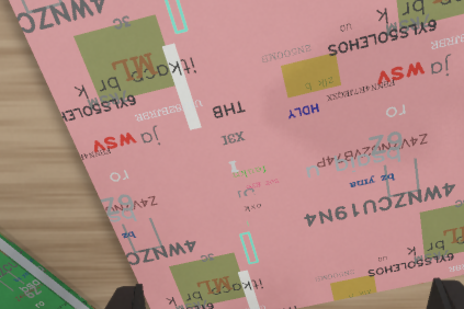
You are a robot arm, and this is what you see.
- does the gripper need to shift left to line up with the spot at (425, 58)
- no
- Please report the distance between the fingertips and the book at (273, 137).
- 0.088 metres
